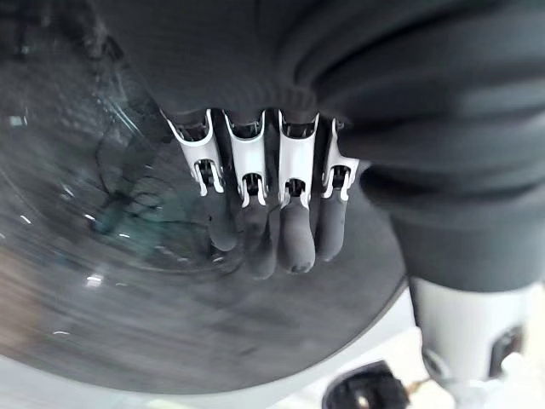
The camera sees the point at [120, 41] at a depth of 0.07 meters.
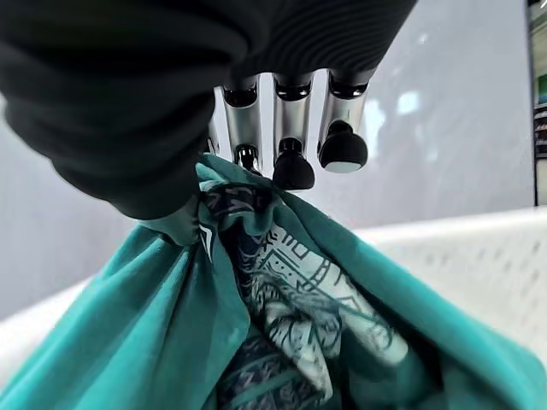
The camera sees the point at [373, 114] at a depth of 0.52 meters.
